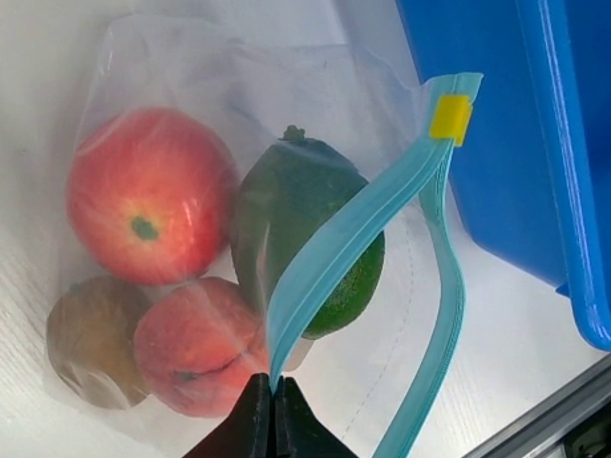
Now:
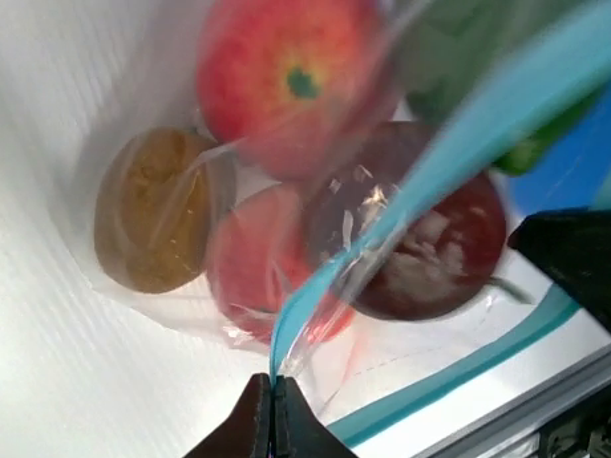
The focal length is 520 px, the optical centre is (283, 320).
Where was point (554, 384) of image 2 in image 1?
[572, 391]
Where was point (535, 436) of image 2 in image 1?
[560, 446]
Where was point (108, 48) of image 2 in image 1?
hidden
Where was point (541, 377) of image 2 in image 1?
[556, 387]
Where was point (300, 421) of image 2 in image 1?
on the gripper
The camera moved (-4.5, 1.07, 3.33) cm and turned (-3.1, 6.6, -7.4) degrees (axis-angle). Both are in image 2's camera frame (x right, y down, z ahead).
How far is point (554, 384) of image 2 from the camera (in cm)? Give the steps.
Match in image 1: (572, 391)
Lens distortion: small
Corrected for the turn = (572, 391) rotated by (3.1, -6.6, 7.4) degrees = (488, 390)
Parallax in x = 488 - 554 = -66 px
Pixels from centre = 488 - 283 = 205 px
Depth = (focal length · move right - pixels from centre · move ahead) / parallax = (520 · (-4.5) - 205 · 3.33) / (-66) = (-2340 - 682.65) / (-66) = -3022.65 / (-66) = 45.8 cm
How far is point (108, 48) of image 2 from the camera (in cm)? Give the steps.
Match in image 1: hidden, so can't triangulate
Estimated depth ≈ 21.4 cm
